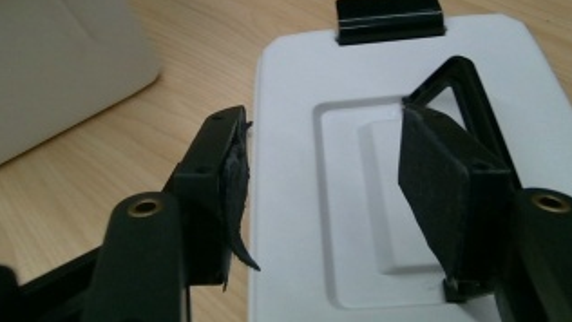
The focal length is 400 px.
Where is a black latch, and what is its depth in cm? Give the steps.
Position in the image: (388, 17)
Opposite edges: (339, 22), (441, 11)
Apparent size = √((441 - 339)² + (22 - 11)²) = 103 px
True size ≈ 6.3 cm
Distance from the camera = focal length × true size / apparent size = 400 × 6.3 / 103 = 24.5 cm
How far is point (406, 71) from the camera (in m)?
0.234
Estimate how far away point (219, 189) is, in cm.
7.5
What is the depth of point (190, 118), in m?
0.270
